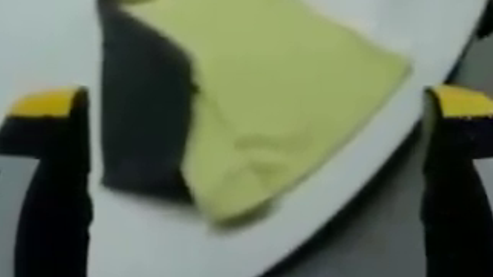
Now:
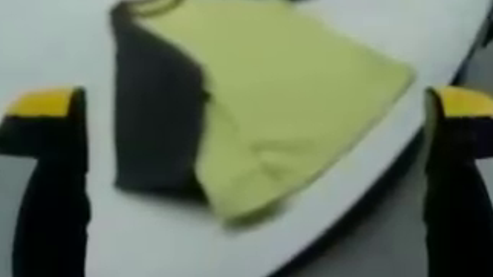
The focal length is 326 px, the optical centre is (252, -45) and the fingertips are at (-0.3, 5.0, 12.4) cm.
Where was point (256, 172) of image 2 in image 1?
[245, 170]
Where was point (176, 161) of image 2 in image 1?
[164, 158]
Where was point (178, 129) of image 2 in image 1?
[167, 124]
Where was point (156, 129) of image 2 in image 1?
[144, 124]
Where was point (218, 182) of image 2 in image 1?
[205, 181]
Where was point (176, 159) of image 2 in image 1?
[164, 157]
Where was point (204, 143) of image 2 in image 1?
[192, 139]
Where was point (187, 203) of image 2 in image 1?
[175, 203]
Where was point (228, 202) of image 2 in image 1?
[215, 202]
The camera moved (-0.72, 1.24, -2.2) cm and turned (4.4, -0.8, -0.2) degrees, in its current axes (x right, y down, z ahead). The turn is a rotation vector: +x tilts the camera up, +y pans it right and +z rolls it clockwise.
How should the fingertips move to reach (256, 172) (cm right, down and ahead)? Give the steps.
Match in image 1: (245, 170)
Lens distortion: large, but it has little effect on this depth
Corrected for the turn = (245, 170) rotated by (-4.4, 0.8, 0.2) degrees = (248, 208)
Parallax in y = 208 − 172 = 36 px
Pixels from centre = 208 − (-45) = 253 px
Depth = (focal length × move down − pixels from centre × move ahead) / parallax = (326 × 1.24 − 253 × (-2.2)) / 36 = (404.24 − (-556.6)) / 36 = 960.84 / 36 = 26.7 cm
Right of the camera ≈ 0.4 cm
Down from the camera ≈ 21.2 cm
From the fingertips = (right, down, depth) − fingertips = (0.4, 21.2, 26.7) − (-0.3, 5.0, 12.4) = (0.7, 16.2, 14.3) cm
If I closed now, would that point be between the fingertips? no
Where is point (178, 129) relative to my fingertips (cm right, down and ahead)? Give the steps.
Match in image 1: (167, 124)
Lens distortion: large, but it has little effect on this depth
Corrected for the turn = (167, 124) rotated by (-4.4, 0.8, 0.2) degrees = (168, 156)
Parallax in y = 156 − 129 = 27 px
Pixels from centre = 156 − (-45) = 201 px
Depth = (focal length × move down − pixels from centre × move ahead) / parallax = (326 × 1.24 − 201 × (-2.2)) / 27 = (404.24 − (-442.2)) / 27 = 846.44 / 27 = 31.3 cm
Right of the camera ≈ -8.1 cm
Down from the camera ≈ 19.0 cm
From the fingertips = (right, down, depth) − fingertips = (-8.1, 19.0, 31.3) − (-0.3, 5.0, 12.4) = (-7.8, 14.0, 18.9) cm
If I closed now, would that point be between the fingertips? no
